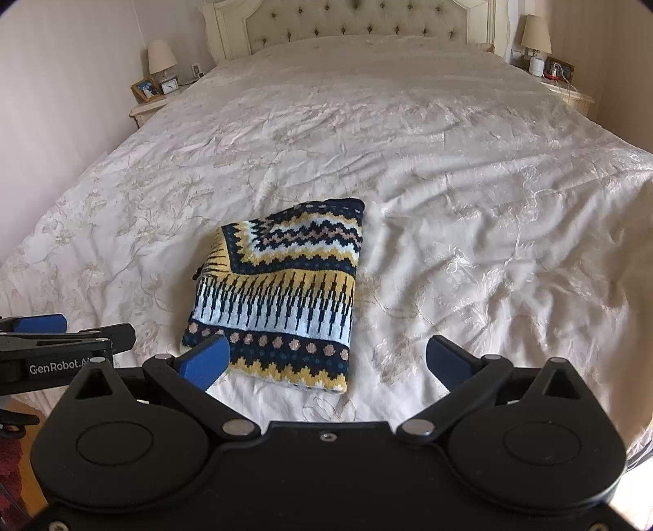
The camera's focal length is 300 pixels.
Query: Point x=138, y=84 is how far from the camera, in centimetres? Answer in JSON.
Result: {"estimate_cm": 132.6}
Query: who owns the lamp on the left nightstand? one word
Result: Unknown
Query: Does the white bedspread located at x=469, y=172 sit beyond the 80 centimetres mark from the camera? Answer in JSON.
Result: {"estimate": false}
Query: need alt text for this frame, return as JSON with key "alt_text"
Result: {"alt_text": "Wrist camera view of a black gripper above a bed with a pale cover, a folded patterned knit lying on it, and lamps on nightstands either side of a tufted headboard"}
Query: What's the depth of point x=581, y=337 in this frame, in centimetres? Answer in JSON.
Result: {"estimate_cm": 27.2}
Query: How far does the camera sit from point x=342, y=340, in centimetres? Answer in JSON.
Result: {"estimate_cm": 30.9}
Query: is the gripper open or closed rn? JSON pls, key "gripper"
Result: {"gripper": "open"}
